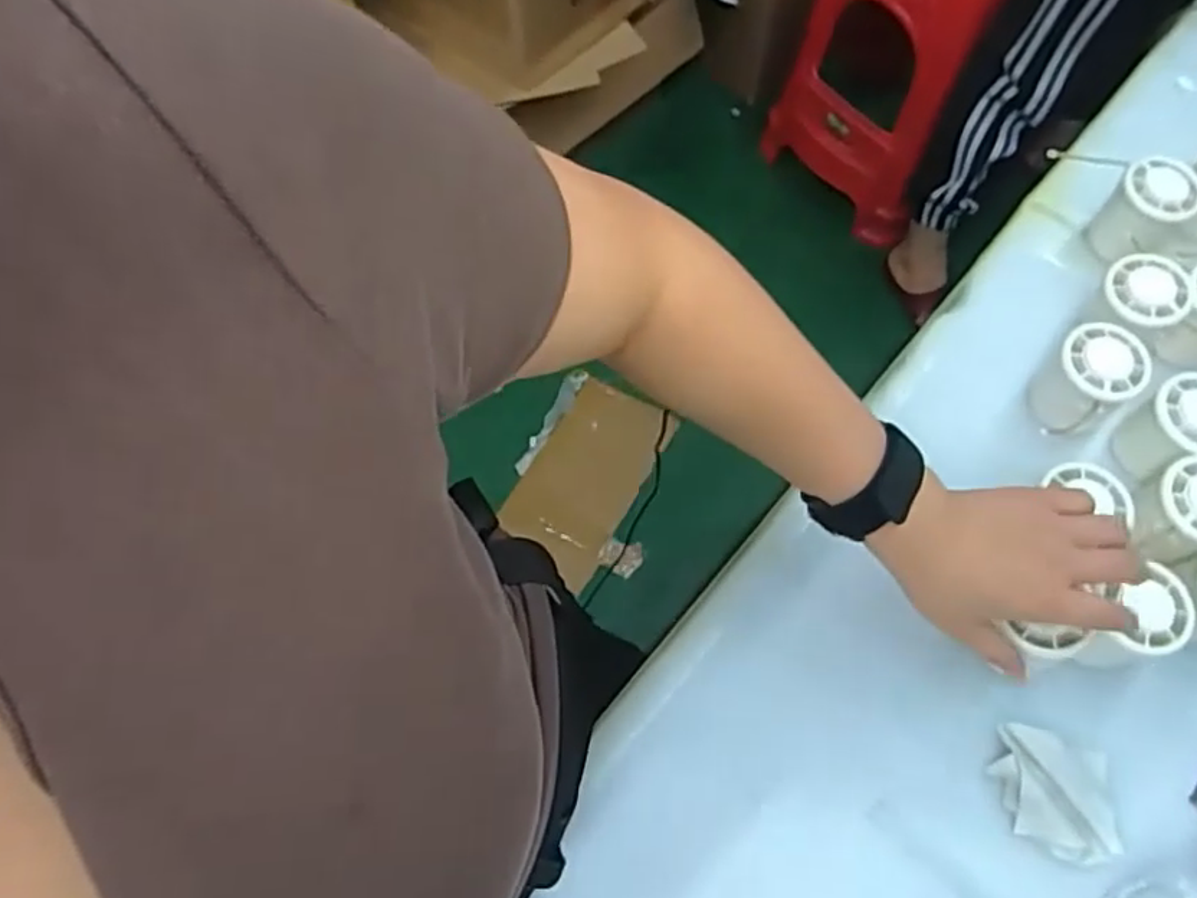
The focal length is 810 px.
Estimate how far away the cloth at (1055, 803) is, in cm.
45.8
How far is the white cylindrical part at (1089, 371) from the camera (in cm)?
53.6
